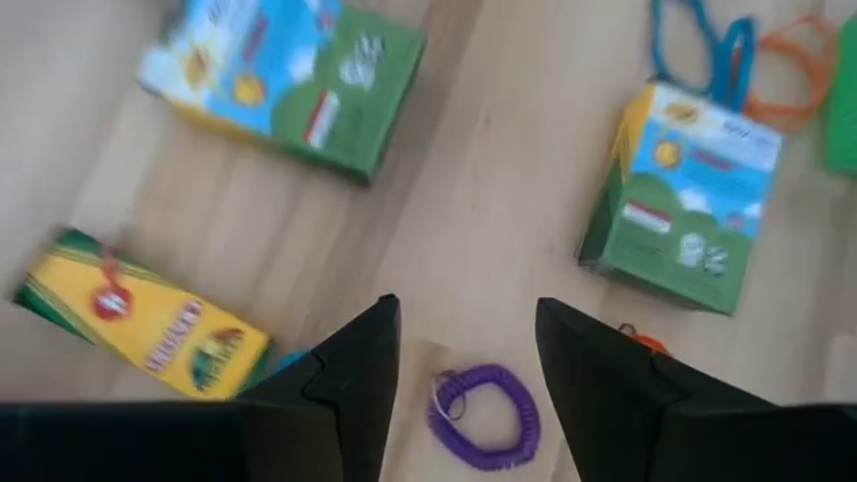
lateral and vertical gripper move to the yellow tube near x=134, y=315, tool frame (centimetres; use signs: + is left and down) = [13.4, 3.3]
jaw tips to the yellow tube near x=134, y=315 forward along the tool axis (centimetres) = 6.0
